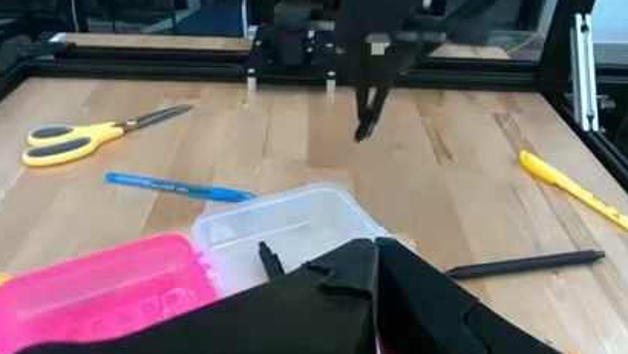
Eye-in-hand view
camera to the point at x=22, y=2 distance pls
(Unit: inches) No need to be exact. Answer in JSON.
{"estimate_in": 121}
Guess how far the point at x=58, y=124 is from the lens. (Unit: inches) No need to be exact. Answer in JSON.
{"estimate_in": 23}
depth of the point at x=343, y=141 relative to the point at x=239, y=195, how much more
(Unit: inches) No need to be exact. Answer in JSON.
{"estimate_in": 4}
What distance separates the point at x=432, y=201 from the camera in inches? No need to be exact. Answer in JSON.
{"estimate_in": 19}
